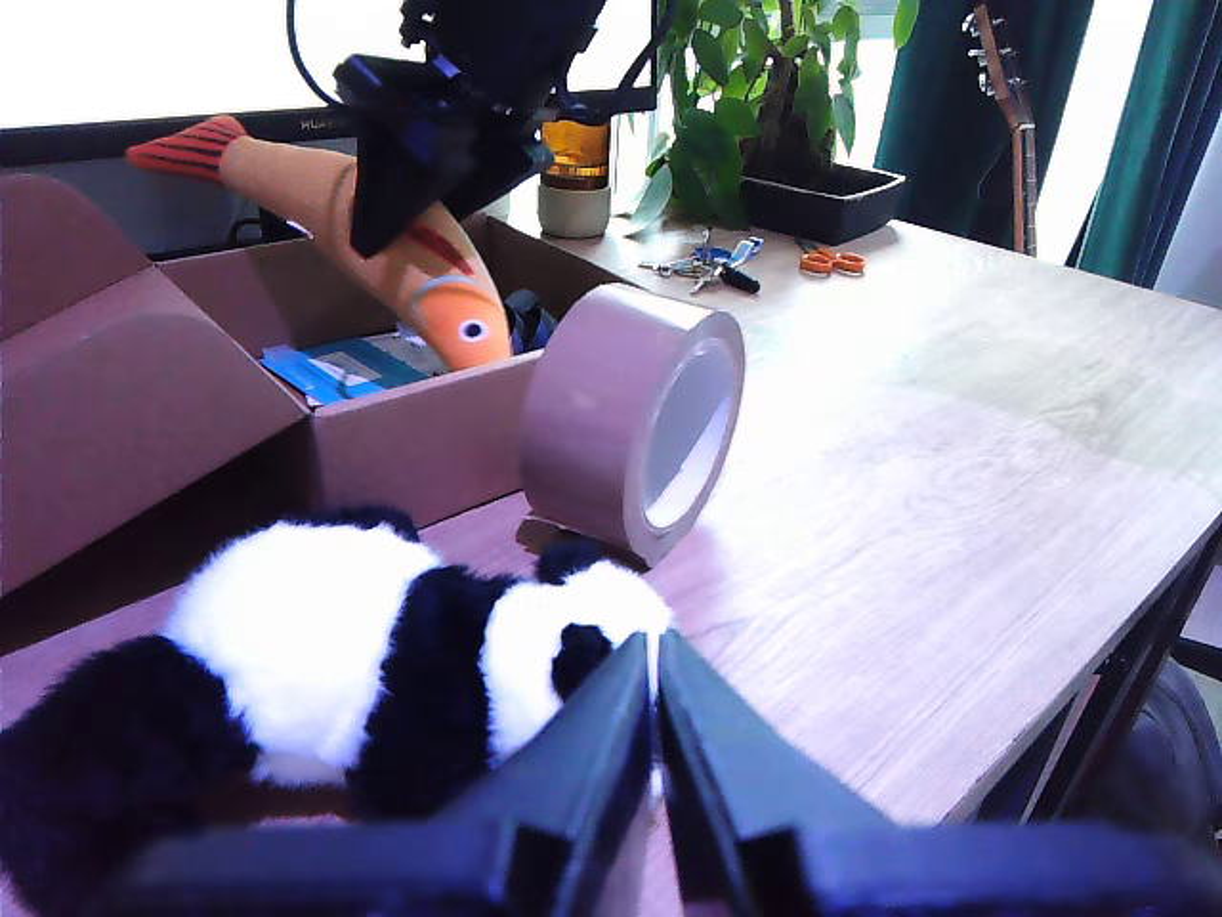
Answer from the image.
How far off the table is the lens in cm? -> 22.5
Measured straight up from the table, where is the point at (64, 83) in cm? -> 14.0
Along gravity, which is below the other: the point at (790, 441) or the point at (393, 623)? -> point at (790, 441)
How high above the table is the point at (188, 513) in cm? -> 0.0
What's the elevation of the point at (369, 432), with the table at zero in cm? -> 5.1
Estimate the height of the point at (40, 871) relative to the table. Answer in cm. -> 3.4
